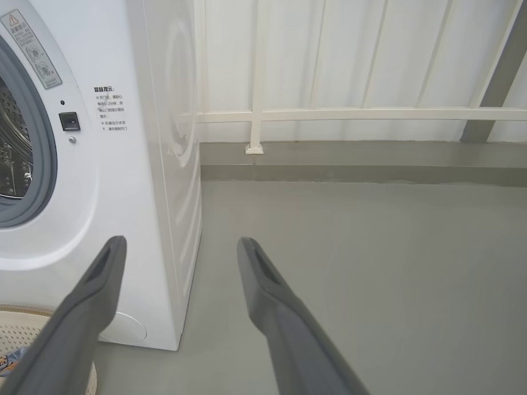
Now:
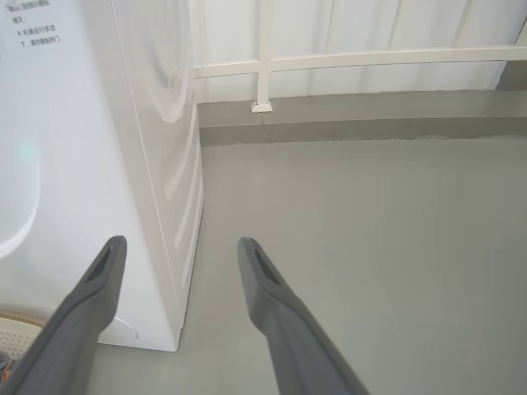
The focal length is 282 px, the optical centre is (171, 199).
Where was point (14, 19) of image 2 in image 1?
[101, 115]
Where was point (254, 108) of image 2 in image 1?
[247, 150]
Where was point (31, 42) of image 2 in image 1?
[109, 128]
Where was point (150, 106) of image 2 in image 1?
[170, 160]
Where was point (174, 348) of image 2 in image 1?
[175, 348]
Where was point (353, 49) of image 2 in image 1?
[333, 105]
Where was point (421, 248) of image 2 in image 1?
[382, 275]
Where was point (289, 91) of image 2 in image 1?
[279, 136]
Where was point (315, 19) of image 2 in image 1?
[300, 80]
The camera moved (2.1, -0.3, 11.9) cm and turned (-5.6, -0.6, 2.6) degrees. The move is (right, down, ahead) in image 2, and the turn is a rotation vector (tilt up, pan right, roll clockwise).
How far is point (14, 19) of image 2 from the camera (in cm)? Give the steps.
Same point in image 1: (101, 115)
Lens distortion: too large to triangulate
Depth ≈ 16.7 cm
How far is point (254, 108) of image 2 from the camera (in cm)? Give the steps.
Same point in image 1: (247, 150)
Lens distortion: small
Without the rotation = (247, 150) rotated by (5.6, 0.6, -2.6) degrees = (249, 117)
Disparity in y = 117 - 108 = 9 px, too small to triangulate
Depth ≈ 92.7 cm
